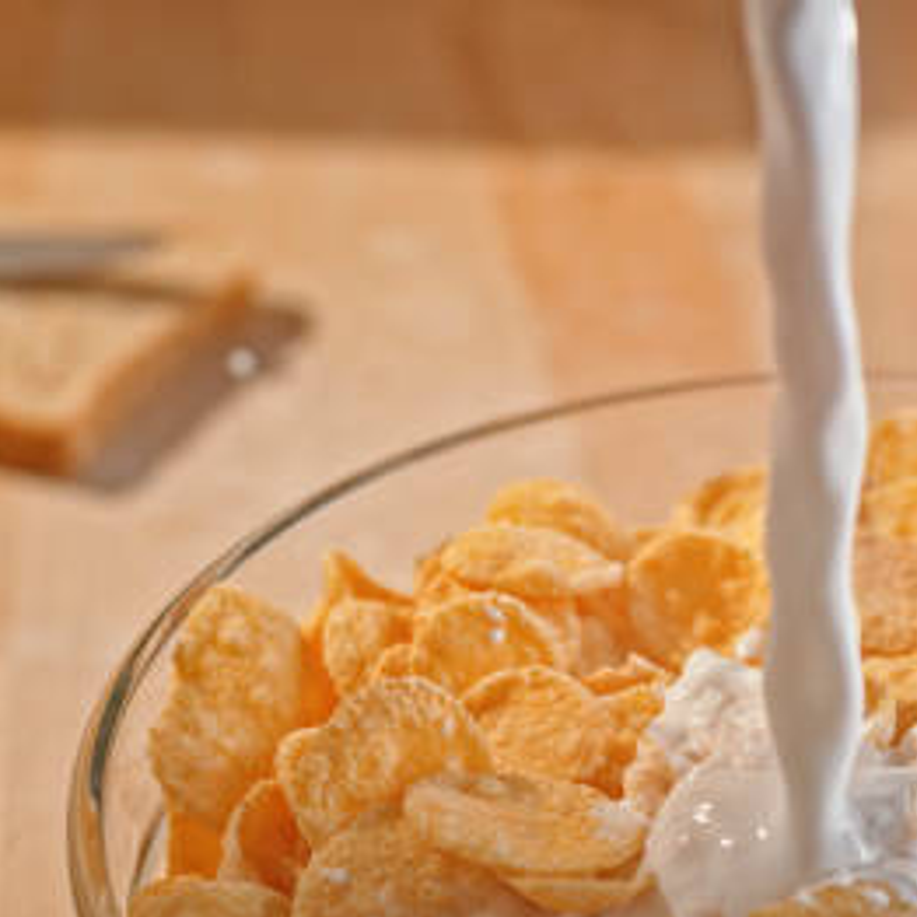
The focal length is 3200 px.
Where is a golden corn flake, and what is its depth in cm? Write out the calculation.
Location: (400, 901)
Opposite edges: (299, 890), (523, 915)
Apparent size = √((523 - 299)² + (915 - 890)²) = 225 px
Real size ≈ 2.2 cm
Depth = focal length × real size / apparent size = 3200 × 2.2 / 225 = 31.3 cm
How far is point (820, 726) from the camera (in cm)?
31.1
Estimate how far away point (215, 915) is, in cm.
31.4
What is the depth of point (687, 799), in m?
0.321
